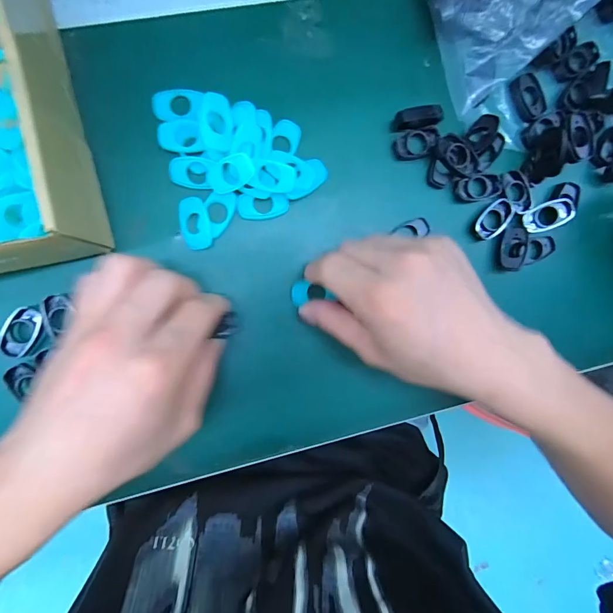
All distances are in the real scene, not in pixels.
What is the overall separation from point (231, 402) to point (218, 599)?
0.125 metres

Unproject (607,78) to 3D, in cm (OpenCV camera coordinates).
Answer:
(21.1, -16.0, 25.6)

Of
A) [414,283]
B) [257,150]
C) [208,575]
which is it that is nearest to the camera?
[414,283]

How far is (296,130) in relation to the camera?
240 millimetres

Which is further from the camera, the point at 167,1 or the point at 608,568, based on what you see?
the point at 608,568

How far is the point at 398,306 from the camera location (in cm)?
17.8

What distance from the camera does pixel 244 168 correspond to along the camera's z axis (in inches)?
8.67

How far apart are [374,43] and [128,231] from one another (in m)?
0.206

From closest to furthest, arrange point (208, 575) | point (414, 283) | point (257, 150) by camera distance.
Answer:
point (414, 283) < point (257, 150) < point (208, 575)

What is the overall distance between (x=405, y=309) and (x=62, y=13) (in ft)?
0.882

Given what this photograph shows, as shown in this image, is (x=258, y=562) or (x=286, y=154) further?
(x=258, y=562)

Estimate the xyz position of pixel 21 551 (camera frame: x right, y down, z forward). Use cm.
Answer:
(-12.8, 11.0, 16.3)

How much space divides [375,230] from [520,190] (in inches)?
4.31

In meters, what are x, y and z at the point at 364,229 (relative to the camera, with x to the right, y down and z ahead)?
(0.041, -0.054, 0.257)

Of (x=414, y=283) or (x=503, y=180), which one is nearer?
(x=414, y=283)

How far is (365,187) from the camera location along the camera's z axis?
0.256 m

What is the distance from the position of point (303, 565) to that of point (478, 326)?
193 mm

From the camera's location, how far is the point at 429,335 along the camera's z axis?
182 mm

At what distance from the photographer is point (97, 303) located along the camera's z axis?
0.588 feet

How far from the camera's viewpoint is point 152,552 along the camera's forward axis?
0.254m

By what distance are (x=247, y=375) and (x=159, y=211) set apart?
0.130 meters

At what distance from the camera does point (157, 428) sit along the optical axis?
0.172 metres

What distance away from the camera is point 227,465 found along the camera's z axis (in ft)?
0.850
